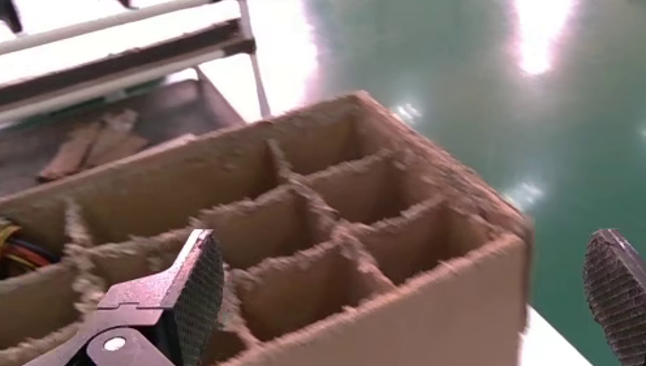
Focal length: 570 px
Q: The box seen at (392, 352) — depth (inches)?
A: ~14.6 in
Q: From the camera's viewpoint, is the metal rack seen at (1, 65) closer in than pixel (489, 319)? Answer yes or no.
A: no
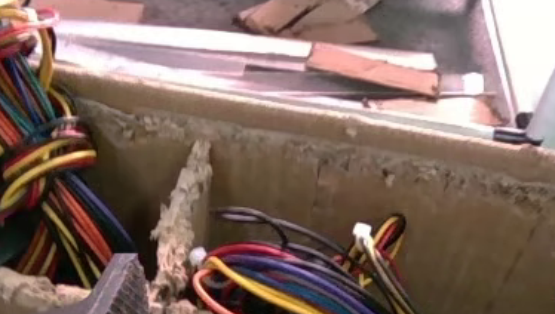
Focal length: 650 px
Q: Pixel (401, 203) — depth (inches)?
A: ~9.6 in
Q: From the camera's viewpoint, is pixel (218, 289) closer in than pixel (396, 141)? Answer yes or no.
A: yes
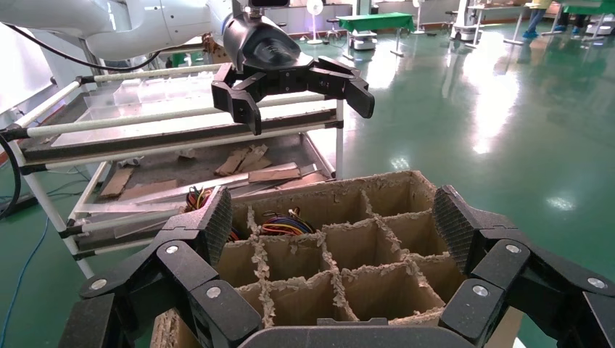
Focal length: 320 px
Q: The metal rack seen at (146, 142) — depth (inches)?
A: ~42.2 in
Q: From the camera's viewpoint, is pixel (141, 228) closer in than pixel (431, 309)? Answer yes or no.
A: no
